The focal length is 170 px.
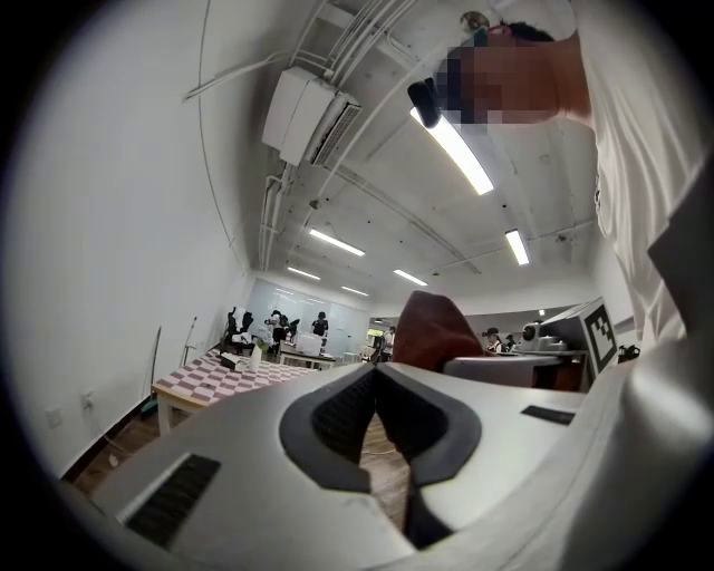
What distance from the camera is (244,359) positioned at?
117.3 cm

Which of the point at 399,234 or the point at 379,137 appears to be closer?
the point at 379,137

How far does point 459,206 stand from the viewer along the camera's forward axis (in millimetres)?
2567

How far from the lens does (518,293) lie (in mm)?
3727

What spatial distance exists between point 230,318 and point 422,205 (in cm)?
443.1

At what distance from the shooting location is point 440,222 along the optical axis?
9.961ft

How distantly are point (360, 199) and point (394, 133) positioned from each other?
4.718ft

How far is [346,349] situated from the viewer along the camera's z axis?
4962mm

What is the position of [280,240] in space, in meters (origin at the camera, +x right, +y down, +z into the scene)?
(-2.817, -1.419, 5.181)

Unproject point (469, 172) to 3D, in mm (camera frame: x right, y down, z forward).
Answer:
(1071, -1139, 1381)

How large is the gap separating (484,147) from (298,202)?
11.920 ft

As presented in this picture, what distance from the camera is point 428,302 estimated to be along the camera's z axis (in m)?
0.166

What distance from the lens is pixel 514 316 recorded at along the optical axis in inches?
146.96

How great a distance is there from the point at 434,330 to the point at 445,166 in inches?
107.22

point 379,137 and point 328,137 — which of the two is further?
point 379,137

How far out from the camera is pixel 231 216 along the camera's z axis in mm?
2000

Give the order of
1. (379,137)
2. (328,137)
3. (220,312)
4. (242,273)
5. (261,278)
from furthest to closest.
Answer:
(261,278)
(242,273)
(220,312)
(379,137)
(328,137)

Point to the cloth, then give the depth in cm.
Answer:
(432, 330), 14.4 cm
